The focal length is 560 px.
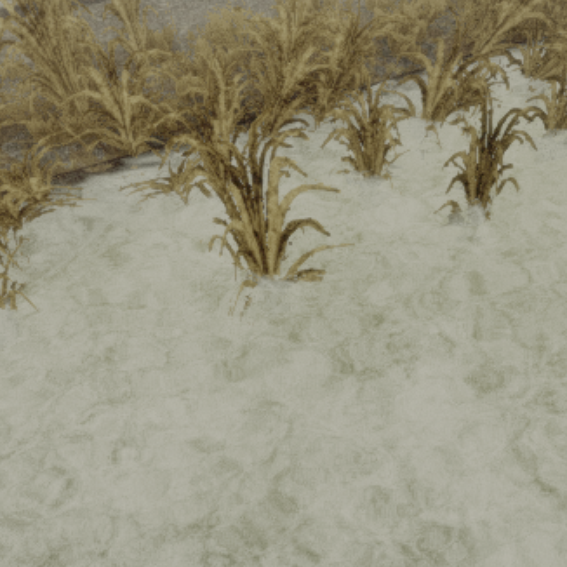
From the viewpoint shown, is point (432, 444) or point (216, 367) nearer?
point (432, 444)

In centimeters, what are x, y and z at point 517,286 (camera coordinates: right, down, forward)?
(211, 2, 476)

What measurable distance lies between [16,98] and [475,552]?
593cm

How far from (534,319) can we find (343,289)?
1.67m

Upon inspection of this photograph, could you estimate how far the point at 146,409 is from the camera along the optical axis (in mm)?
4473

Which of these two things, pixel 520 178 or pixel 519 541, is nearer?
pixel 519 541

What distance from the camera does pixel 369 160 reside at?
5050 mm

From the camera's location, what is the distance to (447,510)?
369cm

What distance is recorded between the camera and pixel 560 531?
11.5 ft

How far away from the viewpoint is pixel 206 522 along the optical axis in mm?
3890

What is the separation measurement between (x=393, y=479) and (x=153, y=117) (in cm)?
379

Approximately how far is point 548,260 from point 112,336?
3.90 metres

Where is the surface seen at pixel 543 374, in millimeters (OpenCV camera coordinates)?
(2039, 710, 4185)

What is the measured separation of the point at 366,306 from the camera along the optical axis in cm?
483

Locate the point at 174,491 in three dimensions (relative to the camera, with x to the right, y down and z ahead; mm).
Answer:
(-678, 1353, 4047)

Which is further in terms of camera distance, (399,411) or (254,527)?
(399,411)

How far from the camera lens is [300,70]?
193 inches

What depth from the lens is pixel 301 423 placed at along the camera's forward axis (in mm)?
4233

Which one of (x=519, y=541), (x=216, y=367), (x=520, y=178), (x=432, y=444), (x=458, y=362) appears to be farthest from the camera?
(x=520, y=178)

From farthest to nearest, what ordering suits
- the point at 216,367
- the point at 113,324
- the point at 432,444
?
the point at 113,324
the point at 216,367
the point at 432,444

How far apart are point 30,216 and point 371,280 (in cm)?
296

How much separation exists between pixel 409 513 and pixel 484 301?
1.89 m

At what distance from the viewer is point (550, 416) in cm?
397
